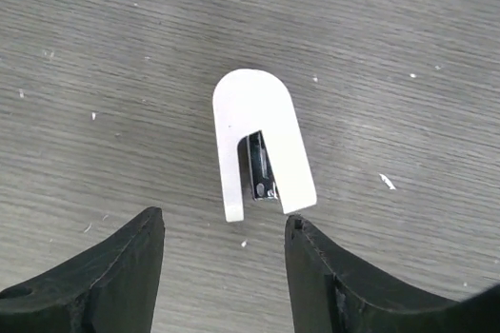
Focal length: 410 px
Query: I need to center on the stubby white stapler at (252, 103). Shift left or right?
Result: right
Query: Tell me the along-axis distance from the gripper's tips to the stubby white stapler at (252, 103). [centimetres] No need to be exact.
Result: 5 centimetres
